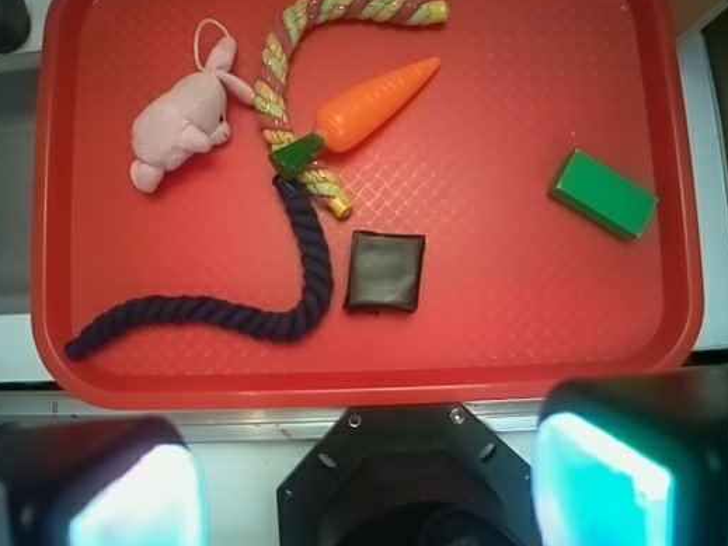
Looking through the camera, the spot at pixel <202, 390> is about 0.29 meters away.
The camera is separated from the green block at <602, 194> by 0.30 meters.
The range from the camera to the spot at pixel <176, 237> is 0.31 meters.
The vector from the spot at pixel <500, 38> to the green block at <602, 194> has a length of 0.13 meters.
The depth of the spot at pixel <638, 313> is 0.30 meters.
